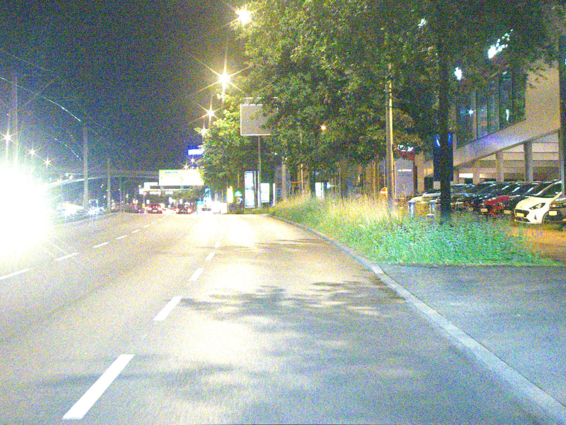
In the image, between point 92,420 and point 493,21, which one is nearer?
point 92,420

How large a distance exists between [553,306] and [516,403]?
5.81m

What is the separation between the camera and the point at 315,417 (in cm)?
822

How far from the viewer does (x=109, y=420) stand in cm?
810

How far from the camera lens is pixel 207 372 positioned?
401 inches

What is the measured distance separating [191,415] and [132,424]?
51cm

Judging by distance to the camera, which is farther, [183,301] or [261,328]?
[183,301]

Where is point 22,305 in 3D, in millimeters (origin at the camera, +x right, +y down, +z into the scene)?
(-3374, 1197, 15723)

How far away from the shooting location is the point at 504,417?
8.34 m

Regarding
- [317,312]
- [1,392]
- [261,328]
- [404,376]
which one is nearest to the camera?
[1,392]

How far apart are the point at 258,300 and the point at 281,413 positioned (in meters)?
8.32

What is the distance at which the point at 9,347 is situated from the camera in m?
11.6

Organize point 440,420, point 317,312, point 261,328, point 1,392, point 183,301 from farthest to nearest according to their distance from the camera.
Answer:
point 183,301, point 317,312, point 261,328, point 1,392, point 440,420

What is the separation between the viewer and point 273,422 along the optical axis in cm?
806

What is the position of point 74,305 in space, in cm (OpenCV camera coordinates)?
(-276, 122, 1608)

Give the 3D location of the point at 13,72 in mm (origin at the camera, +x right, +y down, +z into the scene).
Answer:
(-12930, -6645, 58162)

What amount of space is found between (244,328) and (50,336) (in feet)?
6.95

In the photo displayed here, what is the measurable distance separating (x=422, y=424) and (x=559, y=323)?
5082 mm

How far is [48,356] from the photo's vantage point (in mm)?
11179

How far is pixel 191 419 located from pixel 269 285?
36.1 ft

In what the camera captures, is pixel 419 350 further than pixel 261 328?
No

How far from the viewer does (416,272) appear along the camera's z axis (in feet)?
68.5

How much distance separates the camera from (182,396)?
8.98m
